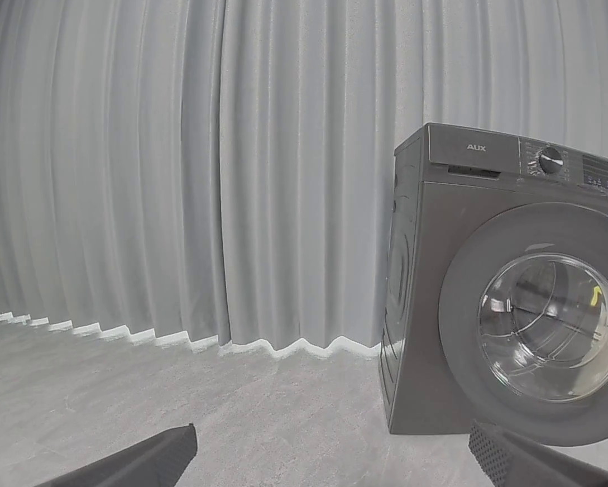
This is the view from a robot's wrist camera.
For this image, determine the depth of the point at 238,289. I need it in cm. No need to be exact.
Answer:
Approximately 119 centimeters.
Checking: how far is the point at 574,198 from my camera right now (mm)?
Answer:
517 millimeters, roughly.
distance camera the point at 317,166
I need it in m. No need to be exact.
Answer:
Its depth is about 1.08 meters.
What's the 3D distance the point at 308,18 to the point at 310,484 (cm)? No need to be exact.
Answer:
approx 152 centimeters
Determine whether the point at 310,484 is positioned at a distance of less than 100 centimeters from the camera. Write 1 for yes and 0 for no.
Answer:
1
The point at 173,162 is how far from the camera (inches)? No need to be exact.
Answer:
44 inches from the camera.
